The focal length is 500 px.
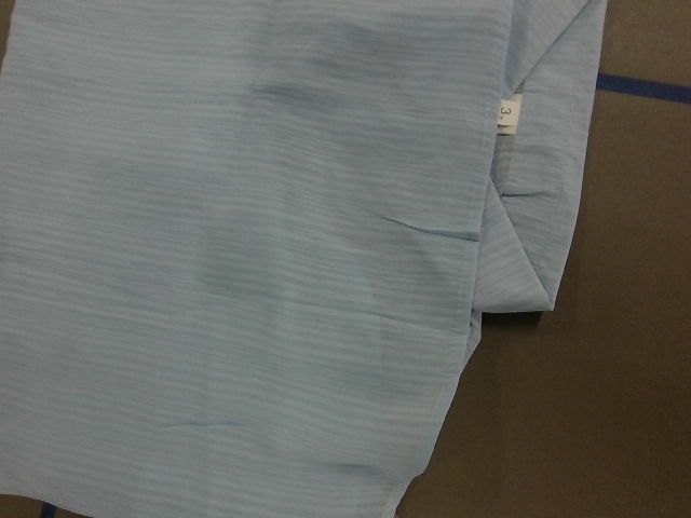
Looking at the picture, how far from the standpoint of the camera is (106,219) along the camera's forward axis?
326 mm

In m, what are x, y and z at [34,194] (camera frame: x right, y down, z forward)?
(-0.211, -0.042, 0.336)

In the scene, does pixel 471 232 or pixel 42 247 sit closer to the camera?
pixel 471 232

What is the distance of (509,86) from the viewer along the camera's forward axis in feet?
0.970

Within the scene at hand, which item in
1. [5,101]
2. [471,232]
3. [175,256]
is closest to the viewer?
[471,232]

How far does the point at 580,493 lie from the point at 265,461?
0.175m

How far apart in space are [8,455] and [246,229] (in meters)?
0.210

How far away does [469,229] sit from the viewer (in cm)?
29.1

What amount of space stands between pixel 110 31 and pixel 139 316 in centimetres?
19.6

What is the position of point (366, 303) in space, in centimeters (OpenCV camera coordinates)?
(1.2, 2.7, 29.5)

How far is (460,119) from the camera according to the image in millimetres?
298

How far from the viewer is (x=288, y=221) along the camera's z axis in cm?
30.7

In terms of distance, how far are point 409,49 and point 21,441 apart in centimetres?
34.7

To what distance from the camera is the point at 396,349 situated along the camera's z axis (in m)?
0.290

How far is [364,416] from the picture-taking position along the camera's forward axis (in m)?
0.288

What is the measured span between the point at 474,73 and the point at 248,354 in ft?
0.709

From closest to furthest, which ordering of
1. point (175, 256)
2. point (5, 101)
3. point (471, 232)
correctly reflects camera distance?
point (471, 232) < point (175, 256) < point (5, 101)

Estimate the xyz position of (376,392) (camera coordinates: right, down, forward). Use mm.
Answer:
(17, 78, 289)

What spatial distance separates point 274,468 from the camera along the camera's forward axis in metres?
0.288

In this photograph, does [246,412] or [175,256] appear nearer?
[246,412]

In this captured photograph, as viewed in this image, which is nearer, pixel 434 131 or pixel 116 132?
pixel 434 131

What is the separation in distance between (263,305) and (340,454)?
3.83 inches

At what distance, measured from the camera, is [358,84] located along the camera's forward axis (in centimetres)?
31.0
